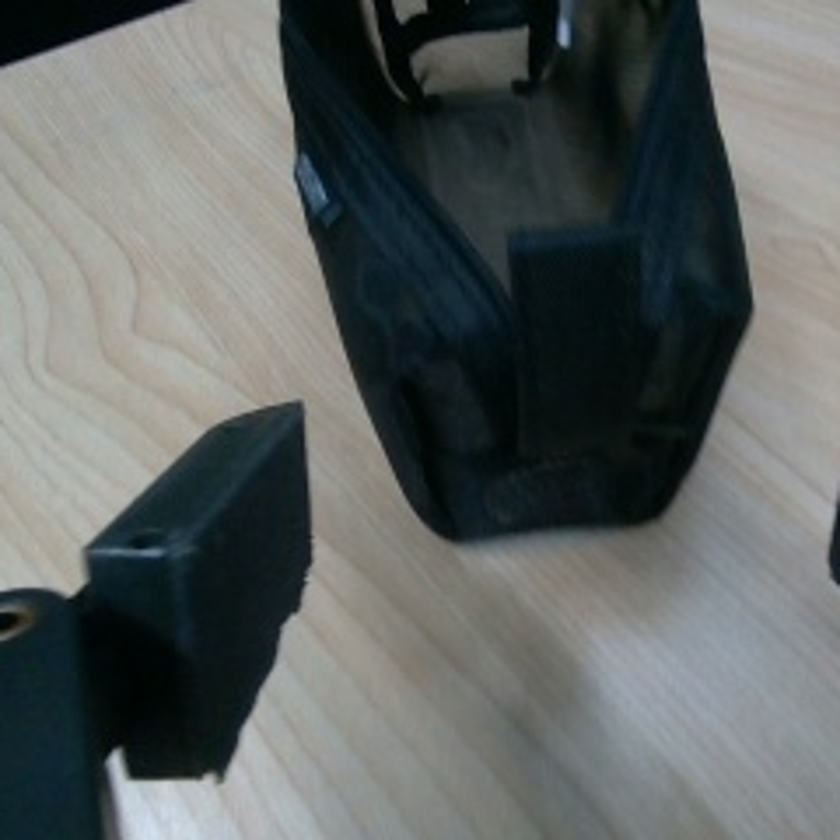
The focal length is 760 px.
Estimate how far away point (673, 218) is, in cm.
13.1
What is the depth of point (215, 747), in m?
0.07
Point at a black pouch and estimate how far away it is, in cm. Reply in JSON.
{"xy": [516, 180], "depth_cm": 24.5}
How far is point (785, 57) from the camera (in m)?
0.30
